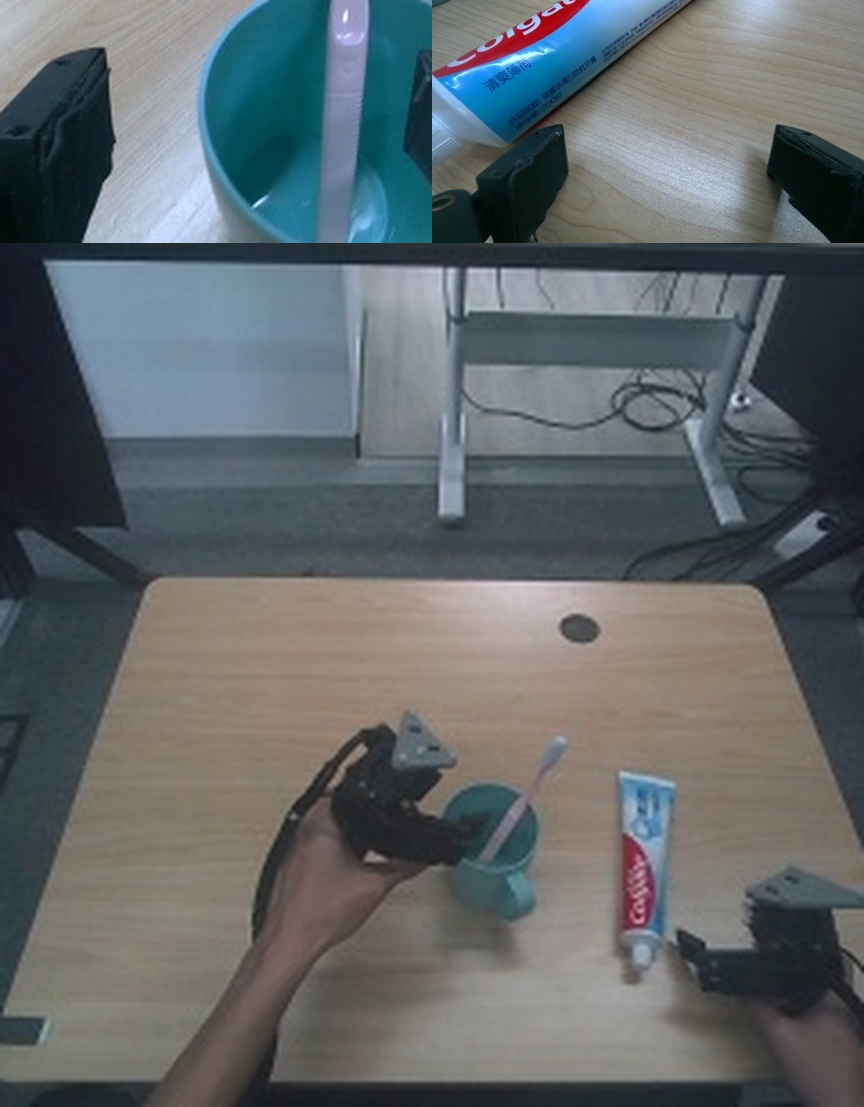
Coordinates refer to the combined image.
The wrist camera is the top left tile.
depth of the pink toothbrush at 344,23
Somewhere near 14.7 cm.
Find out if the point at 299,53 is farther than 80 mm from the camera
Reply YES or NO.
YES
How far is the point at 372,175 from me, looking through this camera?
I'd say 21.8 cm.
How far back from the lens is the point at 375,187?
I'd estimate 21.7 cm.
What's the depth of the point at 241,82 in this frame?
I'd estimate 17.0 cm.
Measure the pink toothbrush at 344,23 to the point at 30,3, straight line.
I get 19.5 cm.
